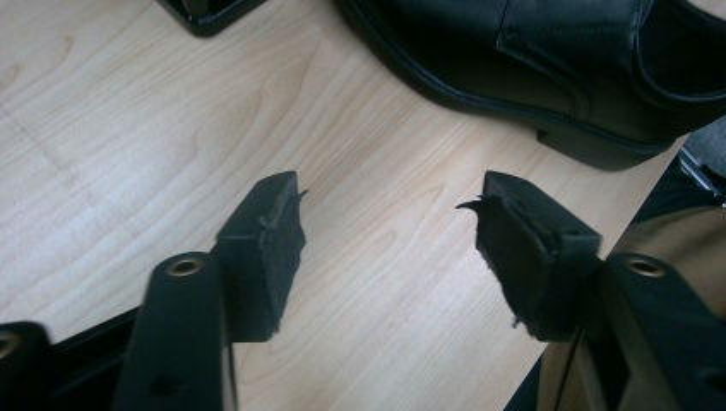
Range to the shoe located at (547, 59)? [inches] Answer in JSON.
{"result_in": 8.9}

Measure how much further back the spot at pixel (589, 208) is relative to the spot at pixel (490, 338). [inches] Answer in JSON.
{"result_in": 1.6}

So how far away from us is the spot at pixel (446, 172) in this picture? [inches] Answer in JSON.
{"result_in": 10.4}

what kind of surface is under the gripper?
light wood-grain tabletop

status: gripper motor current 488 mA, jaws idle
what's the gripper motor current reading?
488 mA

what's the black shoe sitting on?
The black shoe is sitting on the light wood-grain surface.

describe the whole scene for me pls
A black gripper with two open jaws, their pads worn and torn, is over a light wood-grain surface. A shiny black shoe with a low heel lies at the top right, and part of a black object shows at the top left edge. Past the surface's edge on the right there's some brown and dark material.

